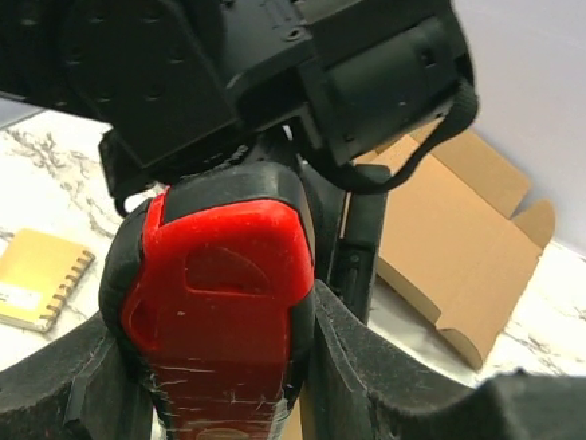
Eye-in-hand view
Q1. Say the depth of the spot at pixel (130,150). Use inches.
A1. 6.4 inches

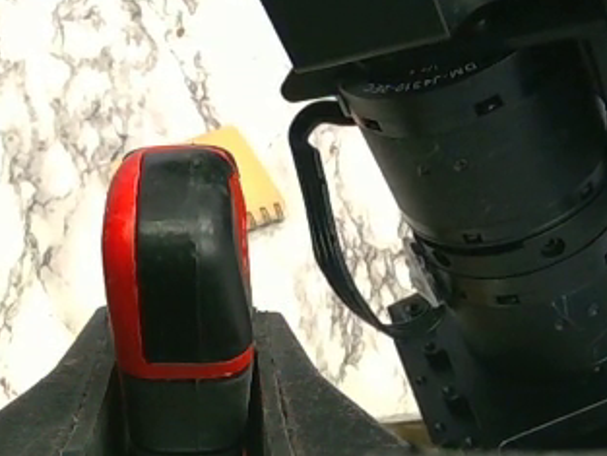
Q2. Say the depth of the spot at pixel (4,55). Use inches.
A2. 21.4 inches

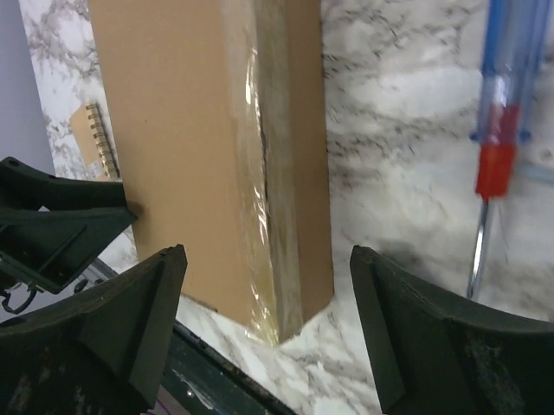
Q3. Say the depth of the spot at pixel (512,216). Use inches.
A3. 6.5 inches

